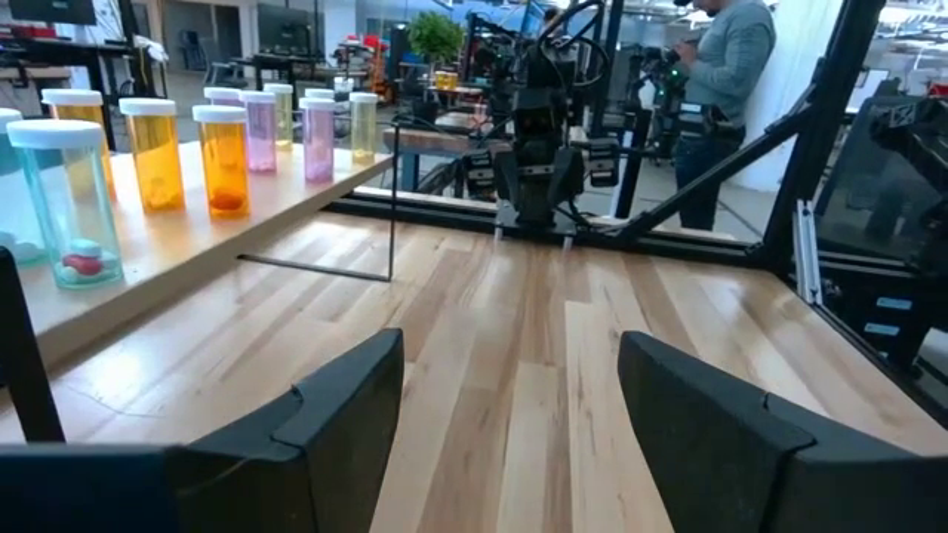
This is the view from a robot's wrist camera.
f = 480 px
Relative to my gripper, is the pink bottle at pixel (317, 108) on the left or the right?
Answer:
left
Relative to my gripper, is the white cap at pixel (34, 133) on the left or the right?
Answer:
left
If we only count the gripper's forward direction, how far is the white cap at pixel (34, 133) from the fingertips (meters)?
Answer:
0.074 meters
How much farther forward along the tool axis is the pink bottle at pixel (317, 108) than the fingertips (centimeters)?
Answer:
27.8 centimeters
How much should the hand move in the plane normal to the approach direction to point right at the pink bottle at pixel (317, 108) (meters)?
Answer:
left: 0.130 meters; up: 0.047 meters
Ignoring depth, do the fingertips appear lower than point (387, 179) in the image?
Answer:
yes
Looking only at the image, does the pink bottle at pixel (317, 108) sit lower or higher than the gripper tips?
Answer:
higher
